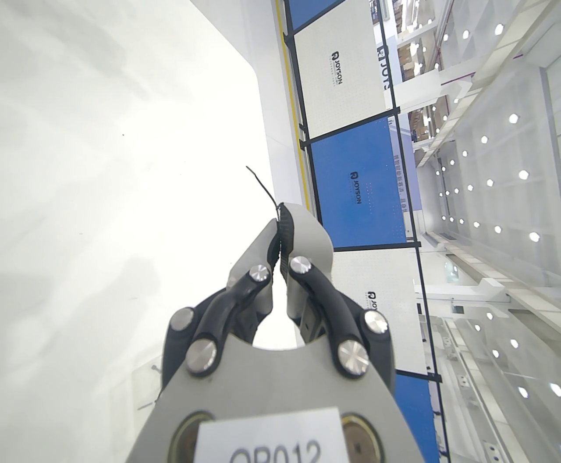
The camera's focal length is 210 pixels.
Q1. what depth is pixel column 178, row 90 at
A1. Along the camera's viewing axis, pixel column 178, row 90 is 0.36 m out.

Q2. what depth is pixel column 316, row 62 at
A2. Along the camera's viewing axis, pixel column 316, row 62 is 2.45 m out.

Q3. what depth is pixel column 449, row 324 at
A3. Along the camera's viewing axis, pixel column 449, row 324 is 5.15 m out.

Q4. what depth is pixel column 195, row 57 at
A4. Along the camera's viewing axis, pixel column 195, row 57 is 0.40 m out.

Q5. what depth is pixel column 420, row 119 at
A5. Along the camera's viewing axis, pixel column 420, row 119 is 6.02 m out.

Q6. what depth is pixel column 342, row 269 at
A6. Along the camera's viewing axis, pixel column 342, row 269 is 2.30 m out.

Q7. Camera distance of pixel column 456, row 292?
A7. The distance from the camera to pixel column 456, row 292 comes out to 4.73 m.

